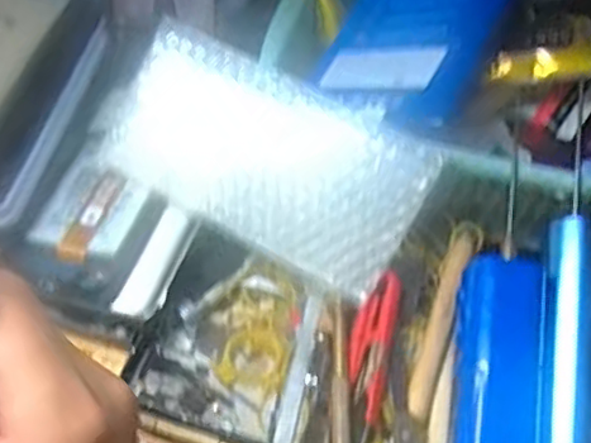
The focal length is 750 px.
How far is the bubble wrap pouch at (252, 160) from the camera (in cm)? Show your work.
Endpoints: (131, 85), (406, 232)
Real span ≈ 16.7 cm
Span in the image = √((406 - 131)² + (232 - 85)²) = 312 px
Distance = focal length × real span / span in the image = 750 × 16.7 / 312 = 40.1 cm
